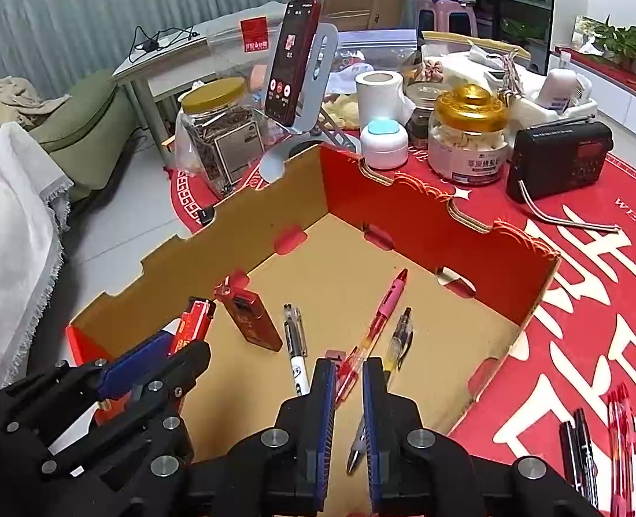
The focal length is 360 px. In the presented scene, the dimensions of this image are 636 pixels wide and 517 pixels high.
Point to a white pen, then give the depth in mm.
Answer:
[298,373], 261 mm

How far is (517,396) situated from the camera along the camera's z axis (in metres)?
0.225

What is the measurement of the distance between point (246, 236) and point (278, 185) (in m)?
0.056

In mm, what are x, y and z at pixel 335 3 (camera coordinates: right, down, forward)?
(55, -1312, 1491)

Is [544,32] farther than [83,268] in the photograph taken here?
Yes

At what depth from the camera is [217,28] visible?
1.166m

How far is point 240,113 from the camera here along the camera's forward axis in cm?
51.2

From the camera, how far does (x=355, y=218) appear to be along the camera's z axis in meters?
0.364

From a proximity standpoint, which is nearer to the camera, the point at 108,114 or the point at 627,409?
the point at 627,409

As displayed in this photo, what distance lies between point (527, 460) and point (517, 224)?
344mm

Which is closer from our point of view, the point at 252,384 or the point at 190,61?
the point at 252,384

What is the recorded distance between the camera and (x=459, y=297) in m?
0.293

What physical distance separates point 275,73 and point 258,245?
0.768 feet

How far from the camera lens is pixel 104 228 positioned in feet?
4.223

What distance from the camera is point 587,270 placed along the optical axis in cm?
28.6

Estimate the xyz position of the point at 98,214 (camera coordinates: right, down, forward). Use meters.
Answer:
(-0.988, -0.205, 1.369)

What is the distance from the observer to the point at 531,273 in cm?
22.5

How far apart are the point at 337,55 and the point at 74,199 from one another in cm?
128.6
